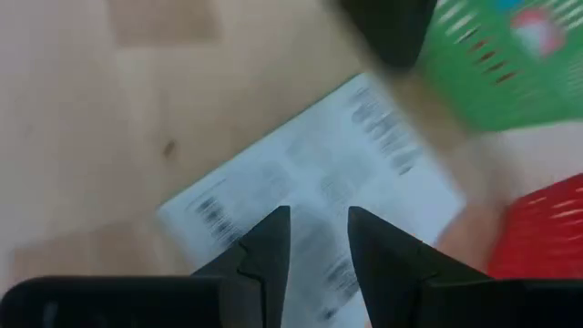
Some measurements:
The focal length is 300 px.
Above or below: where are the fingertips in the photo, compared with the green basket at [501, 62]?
below
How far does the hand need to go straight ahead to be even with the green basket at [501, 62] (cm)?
about 5 cm
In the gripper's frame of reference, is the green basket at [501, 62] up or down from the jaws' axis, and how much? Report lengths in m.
up: 0.05 m
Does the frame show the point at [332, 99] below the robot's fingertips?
no
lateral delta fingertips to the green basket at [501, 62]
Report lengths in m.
right: 0.09 m
